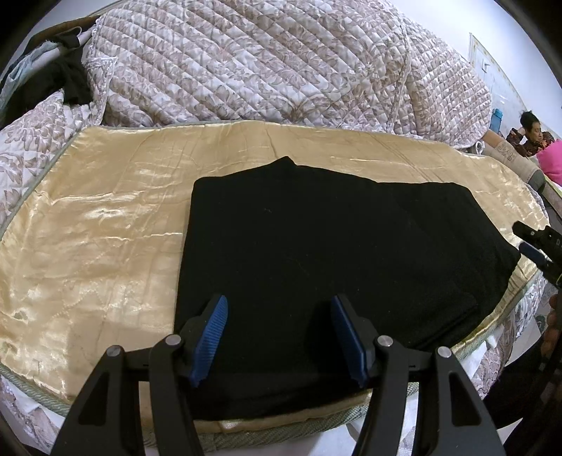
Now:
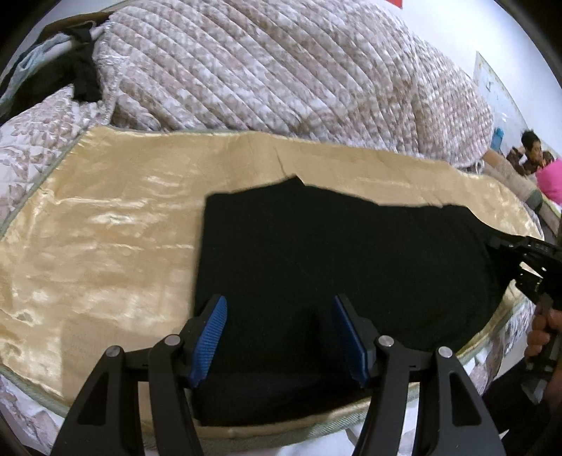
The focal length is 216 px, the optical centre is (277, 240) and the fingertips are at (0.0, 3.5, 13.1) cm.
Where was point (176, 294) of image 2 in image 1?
[162, 281]
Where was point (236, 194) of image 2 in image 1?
[225, 177]
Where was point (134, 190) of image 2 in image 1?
[126, 184]
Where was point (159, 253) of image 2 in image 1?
[148, 242]
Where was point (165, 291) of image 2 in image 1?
[151, 279]
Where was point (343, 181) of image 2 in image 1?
[339, 162]
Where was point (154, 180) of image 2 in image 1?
[146, 173]
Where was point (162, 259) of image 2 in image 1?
[151, 248]
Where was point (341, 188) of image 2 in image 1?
[336, 168]
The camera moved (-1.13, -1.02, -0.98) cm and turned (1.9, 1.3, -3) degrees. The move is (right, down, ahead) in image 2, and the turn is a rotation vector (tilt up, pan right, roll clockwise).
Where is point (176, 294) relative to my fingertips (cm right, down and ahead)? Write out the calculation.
Same point in image 1: (162, 281)
Lens distortion: too large to triangulate
Depth ≈ 14.3 cm
Right of the camera ≈ -7.4 cm
Down from the camera ≈ 4.0 cm
From the fingertips = (right, down, depth) - fingertips = (-7.4, 4.0, 14.3) - (0.0, 3.5, 13.1) = (-7.4, 0.5, 1.2) cm
Would closing now pinch that exact spot? no
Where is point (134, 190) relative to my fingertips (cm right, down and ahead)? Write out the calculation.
Same point in image 1: (126, 184)
Lens distortion: too large to triangulate
Depth ≈ 22.9 cm
Right of the camera ≈ -18.4 cm
Down from the camera ≈ -6.5 cm
From the fingertips = (right, down, depth) - fingertips = (-18.4, -6.5, 22.9) - (0.0, 3.5, 13.1) = (-18.4, -10.0, 9.8) cm
Would closing now pinch that exact spot? no
